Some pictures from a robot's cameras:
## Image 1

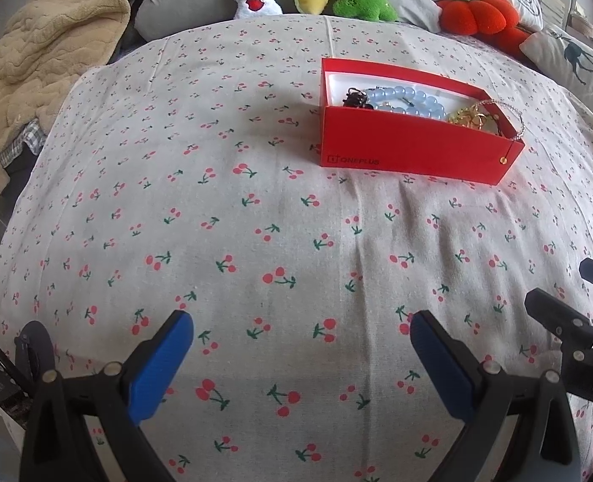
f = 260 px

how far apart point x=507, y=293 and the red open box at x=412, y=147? around 12.8 centimetres
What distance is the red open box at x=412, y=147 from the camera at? around 17.2 centimetres
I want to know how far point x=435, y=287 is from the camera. around 14.2 centimetres
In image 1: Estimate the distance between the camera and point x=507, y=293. around 13.6 centimetres
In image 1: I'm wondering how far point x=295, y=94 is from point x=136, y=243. around 21.3 centimetres
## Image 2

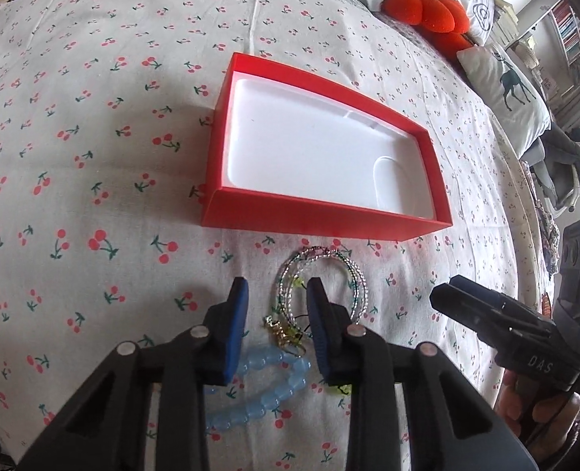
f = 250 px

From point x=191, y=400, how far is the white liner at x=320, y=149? around 14.5 centimetres
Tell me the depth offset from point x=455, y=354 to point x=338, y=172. around -5.2 centimetres
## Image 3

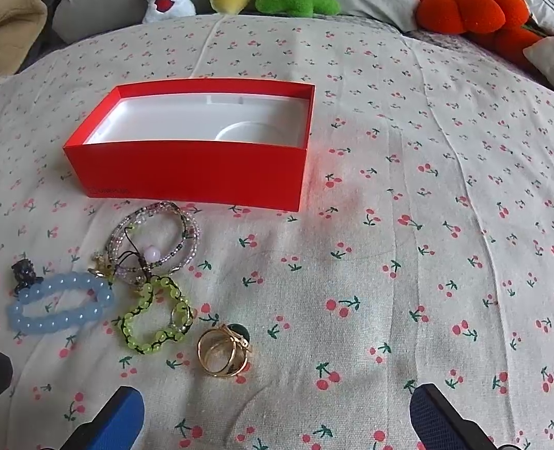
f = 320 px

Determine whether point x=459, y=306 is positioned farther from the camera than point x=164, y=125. no
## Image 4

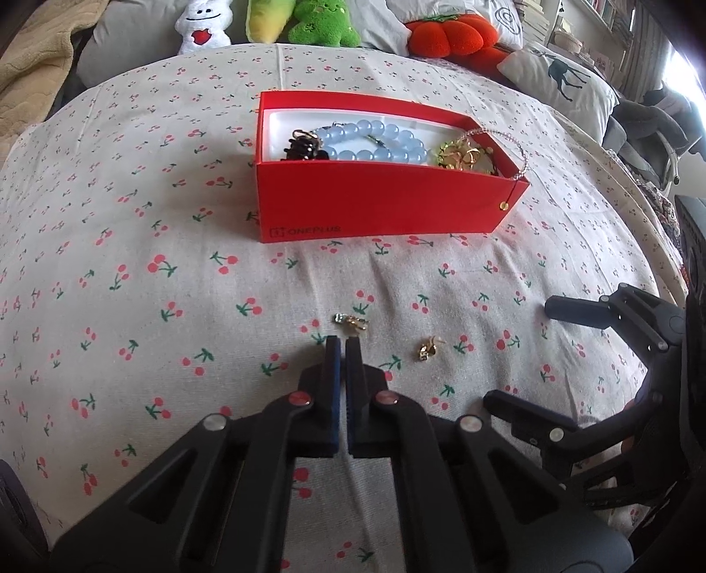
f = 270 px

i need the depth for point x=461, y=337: around 13.6 centimetres
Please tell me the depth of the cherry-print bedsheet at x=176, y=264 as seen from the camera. around 12.7 centimetres
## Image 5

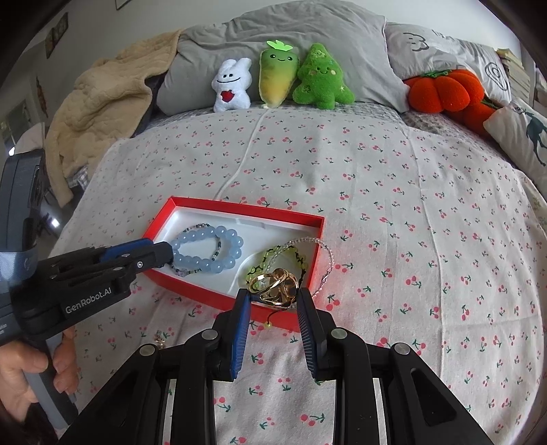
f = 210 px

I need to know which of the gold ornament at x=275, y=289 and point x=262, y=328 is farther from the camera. point x=262, y=328
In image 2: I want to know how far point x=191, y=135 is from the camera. around 14.5 centimetres
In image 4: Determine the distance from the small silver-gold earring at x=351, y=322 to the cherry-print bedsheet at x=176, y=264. around 9.8 centimetres
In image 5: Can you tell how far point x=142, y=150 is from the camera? around 44.9 centimetres
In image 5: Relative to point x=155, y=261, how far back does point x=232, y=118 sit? around 26.2 centimetres
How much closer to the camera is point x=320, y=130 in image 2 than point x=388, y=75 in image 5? 29.3 centimetres
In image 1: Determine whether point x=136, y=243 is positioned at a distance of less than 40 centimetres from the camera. yes
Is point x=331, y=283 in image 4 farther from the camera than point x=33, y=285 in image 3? no
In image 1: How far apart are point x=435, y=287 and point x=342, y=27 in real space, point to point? around 43.5 centimetres
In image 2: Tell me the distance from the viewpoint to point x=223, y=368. around 6.5 centimetres
